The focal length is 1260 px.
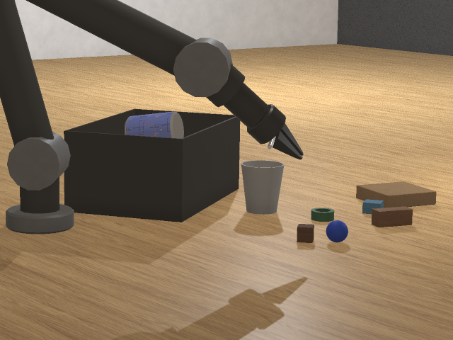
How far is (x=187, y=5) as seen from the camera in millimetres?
6369

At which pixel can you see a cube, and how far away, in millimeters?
[305, 233], 2381 millimeters

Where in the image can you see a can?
(156, 125)

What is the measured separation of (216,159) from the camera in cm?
272.0

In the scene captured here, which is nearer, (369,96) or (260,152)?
(260,152)

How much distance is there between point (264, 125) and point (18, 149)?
18.53 inches

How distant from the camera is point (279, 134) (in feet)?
7.792

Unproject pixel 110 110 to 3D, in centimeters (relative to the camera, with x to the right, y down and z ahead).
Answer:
(-38.5, -19.6, 416.3)

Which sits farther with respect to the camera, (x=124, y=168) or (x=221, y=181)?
(x=221, y=181)

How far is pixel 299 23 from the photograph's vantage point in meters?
6.871

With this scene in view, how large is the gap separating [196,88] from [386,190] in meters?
0.643

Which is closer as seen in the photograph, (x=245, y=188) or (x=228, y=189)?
(x=245, y=188)

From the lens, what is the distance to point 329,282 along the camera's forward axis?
2110 millimetres

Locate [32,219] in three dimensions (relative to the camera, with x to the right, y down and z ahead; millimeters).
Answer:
(-370, 95, 2408)

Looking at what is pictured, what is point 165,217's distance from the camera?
2547 millimetres

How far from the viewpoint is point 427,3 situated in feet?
21.414

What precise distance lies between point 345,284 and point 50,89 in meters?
2.798

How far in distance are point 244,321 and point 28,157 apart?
70.2 centimetres

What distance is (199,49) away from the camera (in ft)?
7.482
